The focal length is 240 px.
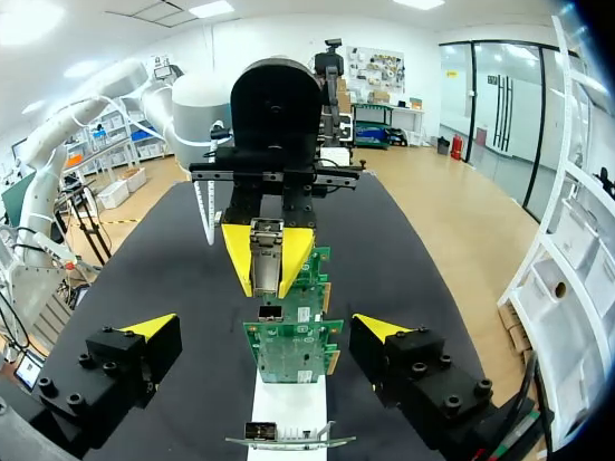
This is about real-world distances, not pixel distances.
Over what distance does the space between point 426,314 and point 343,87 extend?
350.7 cm

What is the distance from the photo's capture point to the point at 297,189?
0.564 ft

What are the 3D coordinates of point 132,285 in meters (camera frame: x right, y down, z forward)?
(-0.317, 0.101, 0.337)

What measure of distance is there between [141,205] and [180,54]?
2996 mm

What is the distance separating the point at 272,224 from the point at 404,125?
15.796 feet

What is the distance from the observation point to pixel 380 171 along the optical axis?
2799 millimetres

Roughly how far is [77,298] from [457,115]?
5.60 metres

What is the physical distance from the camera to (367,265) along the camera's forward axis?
39.7 centimetres

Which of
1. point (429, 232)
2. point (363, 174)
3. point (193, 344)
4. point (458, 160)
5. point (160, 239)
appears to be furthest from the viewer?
point (458, 160)

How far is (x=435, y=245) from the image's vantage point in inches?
64.16

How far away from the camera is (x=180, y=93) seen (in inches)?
9.28

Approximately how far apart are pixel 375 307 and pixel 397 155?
3.58 metres

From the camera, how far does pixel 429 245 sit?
1.63 meters

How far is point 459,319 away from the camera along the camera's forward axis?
0.29 m

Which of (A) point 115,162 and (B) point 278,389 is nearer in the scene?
(B) point 278,389

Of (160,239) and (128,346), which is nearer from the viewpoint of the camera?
(128,346)

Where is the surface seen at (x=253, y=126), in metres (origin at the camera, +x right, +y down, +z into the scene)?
(-0.038, -0.078, 0.160)

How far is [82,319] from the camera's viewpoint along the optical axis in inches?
9.83

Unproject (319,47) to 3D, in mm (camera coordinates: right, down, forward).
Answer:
(338, -3102, 3123)

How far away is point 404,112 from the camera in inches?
152.26

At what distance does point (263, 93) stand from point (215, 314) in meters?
0.29

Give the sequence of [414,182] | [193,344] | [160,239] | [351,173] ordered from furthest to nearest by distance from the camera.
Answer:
[414,182] → [160,239] → [193,344] → [351,173]

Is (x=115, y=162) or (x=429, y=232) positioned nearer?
(x=429, y=232)
